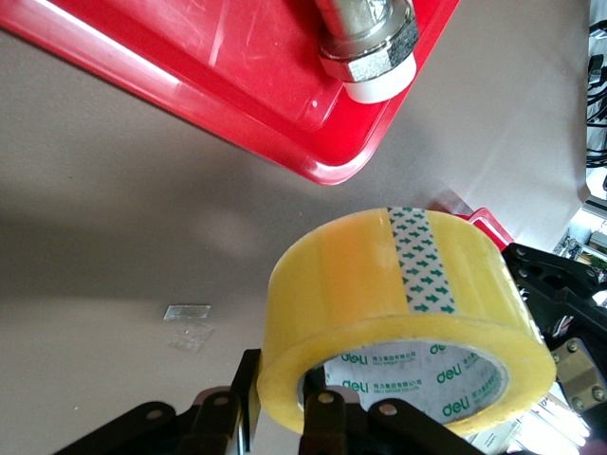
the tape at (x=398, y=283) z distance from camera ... 11 cm
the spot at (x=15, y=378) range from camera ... 18 cm
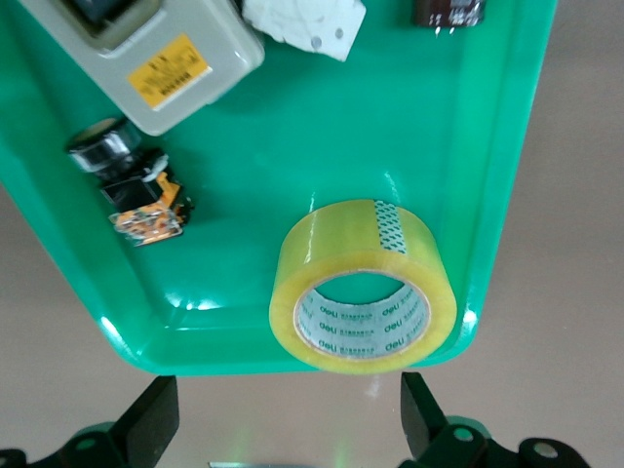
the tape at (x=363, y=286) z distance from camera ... 28 cm
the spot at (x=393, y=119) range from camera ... 20 cm
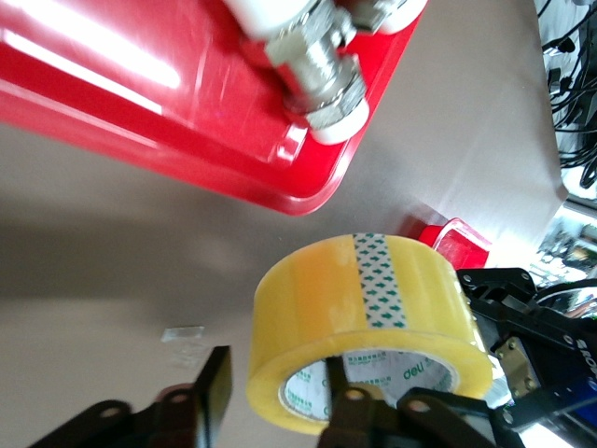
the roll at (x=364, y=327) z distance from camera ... 13 cm
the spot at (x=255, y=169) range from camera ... 22 cm
